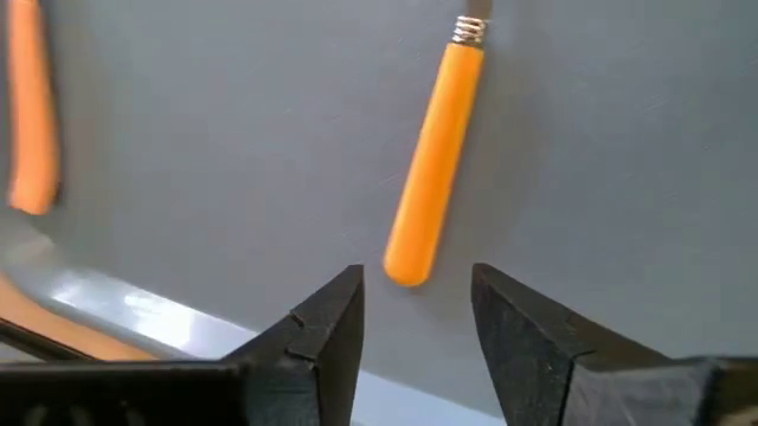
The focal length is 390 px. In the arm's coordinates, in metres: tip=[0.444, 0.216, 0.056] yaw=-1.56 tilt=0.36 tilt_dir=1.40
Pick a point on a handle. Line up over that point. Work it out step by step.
Handle: pixel (419, 219)
Going straight down, the gripper lands at: (458, 221)
Gap right in the picture ≈ -0.013 m
Gap up in the picture ≈ 0.002 m
Picture right, in the arm's axes = (cos(yaw), sin(yaw)) = (cos(-1.56), sin(-1.56)) = (0.011, -1.000)
Picture up, in the arm's axes = (-sin(yaw), cos(yaw)) = (1.000, 0.011)
Move = gap right · picture right + gap up · picture up = -0.013 · (0.011, -1.000) + 0.002 · (1.000, 0.011) = (0.002, 0.013) m
Goal = tip + move = (0.444, 0.216) + (0.002, 0.013) = (0.446, 0.229) m
Length of the move = √(0.002² + 0.013²) = 0.013 m
Already lined up (within 0.02 m)? 0.013 < 0.02, so yes
